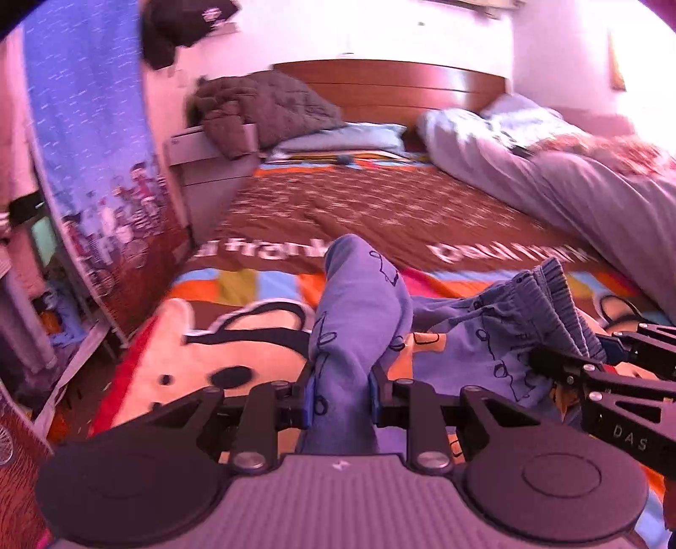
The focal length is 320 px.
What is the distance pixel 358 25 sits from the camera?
134.8cm

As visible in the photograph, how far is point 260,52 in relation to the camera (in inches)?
55.09

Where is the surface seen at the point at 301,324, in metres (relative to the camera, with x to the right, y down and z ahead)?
(-0.051, 0.037, 0.386)

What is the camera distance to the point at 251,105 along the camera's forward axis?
1.139 meters

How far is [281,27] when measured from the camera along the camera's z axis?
1.321 meters

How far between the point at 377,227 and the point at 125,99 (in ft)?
3.025

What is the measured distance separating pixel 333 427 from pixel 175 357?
257 mm

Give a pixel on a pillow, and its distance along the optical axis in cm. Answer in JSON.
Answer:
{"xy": [342, 137], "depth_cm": 136.4}

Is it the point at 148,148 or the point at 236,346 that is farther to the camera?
the point at 148,148

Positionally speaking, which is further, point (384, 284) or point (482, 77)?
point (482, 77)

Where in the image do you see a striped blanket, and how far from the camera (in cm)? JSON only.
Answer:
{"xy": [262, 287], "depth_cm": 44.9}

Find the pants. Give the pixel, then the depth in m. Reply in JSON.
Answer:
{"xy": [359, 321], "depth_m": 0.153}

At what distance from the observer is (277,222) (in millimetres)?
647

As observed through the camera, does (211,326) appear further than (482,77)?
No

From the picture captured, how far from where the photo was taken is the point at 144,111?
794 millimetres

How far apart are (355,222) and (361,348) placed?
22.52 inches

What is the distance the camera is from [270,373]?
307mm

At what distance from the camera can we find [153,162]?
88.6cm

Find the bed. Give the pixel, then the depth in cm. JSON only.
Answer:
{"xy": [380, 203], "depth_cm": 80.7}

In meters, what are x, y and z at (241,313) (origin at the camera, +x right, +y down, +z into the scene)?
(-0.131, 0.025, 0.396)

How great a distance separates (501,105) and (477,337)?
175.6cm
